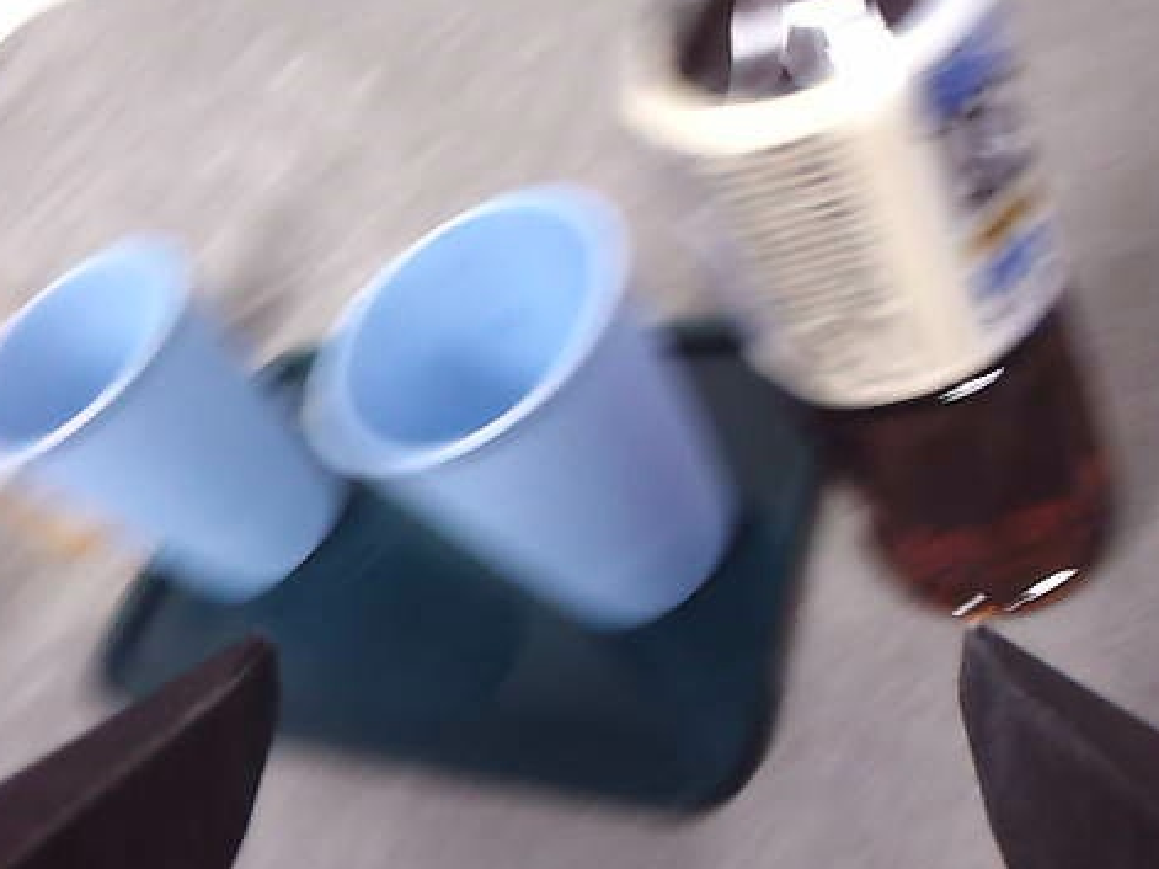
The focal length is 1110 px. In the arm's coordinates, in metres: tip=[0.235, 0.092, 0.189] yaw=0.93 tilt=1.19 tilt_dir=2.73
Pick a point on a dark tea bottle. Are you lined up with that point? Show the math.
Dark tea bottle: pixel (869, 235)
Going straight down, the gripper lands: below the image
Error right in the image ≈ 0.034 m
Error up in the image ≈ 0.082 m
Image right, in the arm's axes = (cos(yaw), sin(yaw)) = (cos(0.93), sin(0.93)) = (0.598, 0.802)
Image up, in the arm's axes = (-sin(yaw), cos(yaw)) = (-0.802, 0.598)
Move = error right × image right + error up × image up = 0.034 × (0.598, 0.802) + 0.082 × (-0.802, 0.598) = (-0.045, 0.076) m
Target = tip + move = (0.235, 0.092) + (-0.045, 0.076) = (0.190, 0.168) m
Length of the move = √((-0.045)² + 0.076²) = 0.088 m
Lined up (within 0.02 m)? 0.088 ≥ 0.02, so no
